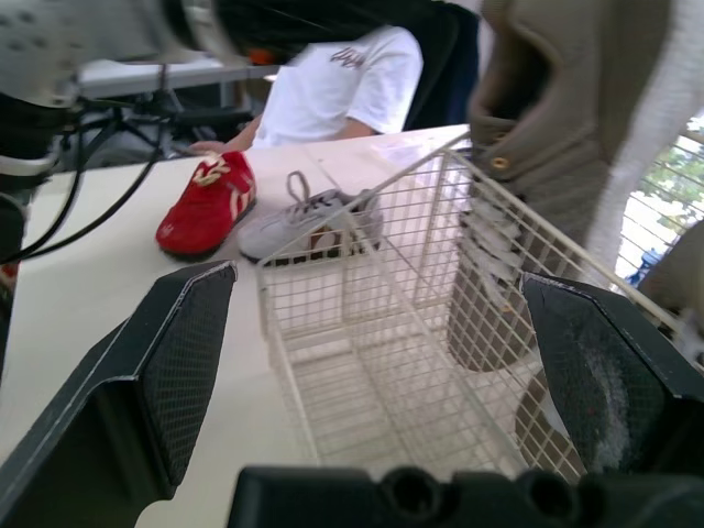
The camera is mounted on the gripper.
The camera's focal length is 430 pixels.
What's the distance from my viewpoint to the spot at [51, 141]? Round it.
25 cm.
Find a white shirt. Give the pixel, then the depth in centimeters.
[340, 84], 93 cm
